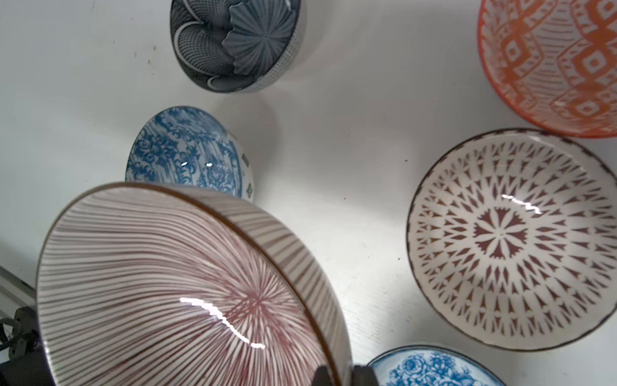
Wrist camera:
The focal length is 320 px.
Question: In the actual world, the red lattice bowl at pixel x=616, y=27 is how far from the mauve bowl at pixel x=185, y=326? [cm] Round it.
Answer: approximately 28 centimeters

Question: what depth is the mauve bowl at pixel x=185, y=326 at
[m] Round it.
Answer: approximately 0.14 meters

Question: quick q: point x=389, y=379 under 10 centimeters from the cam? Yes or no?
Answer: no

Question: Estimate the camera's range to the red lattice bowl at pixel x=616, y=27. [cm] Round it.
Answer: approximately 18 centimeters

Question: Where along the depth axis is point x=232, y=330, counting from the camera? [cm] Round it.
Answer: approximately 15 centimeters

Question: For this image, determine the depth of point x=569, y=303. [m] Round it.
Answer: approximately 0.17 meters

